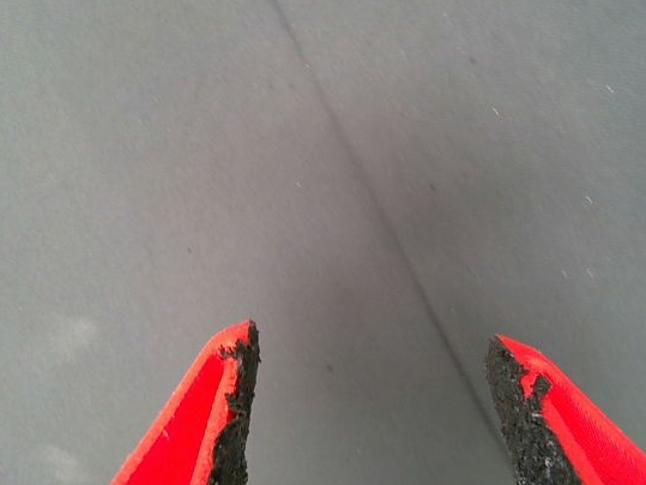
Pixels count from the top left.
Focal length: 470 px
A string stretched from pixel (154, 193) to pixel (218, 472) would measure 128 millimetres.
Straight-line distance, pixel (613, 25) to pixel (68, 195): 199 millimetres.
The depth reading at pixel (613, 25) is 145 millimetres.
